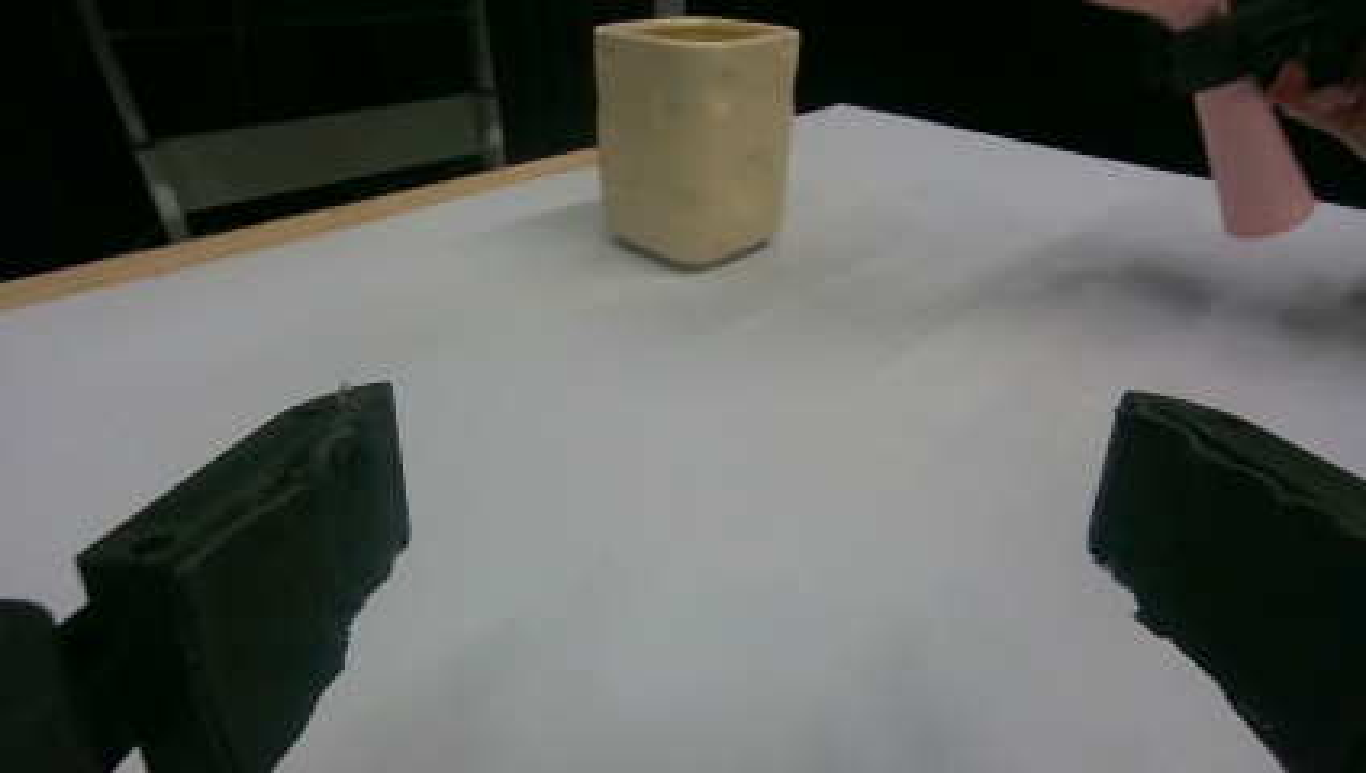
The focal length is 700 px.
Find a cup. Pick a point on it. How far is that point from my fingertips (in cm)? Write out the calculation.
Where the fingertips would meet: pixel (742, 433), depth ≈ 11.4 cm
Cup: pixel (694, 72), depth ≈ 30.9 cm
Ahead = object depth - fingertip depth = 30.9 - 11.4 = 19.5 cm
Right of the fingertips ≈ -0.5 cm
Down from the fingertips ≈ -14.7 cm
Total distance = sqrt(ahead^2 + right^2 + down^2) = sqrt(19.5^2 + (-0.5)^2 + (-14.7)^2) = 24.4 cm
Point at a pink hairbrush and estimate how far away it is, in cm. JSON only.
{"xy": [1254, 169], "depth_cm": 28.1}
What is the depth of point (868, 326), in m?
0.32
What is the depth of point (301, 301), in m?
0.33
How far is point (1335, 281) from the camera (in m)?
0.37
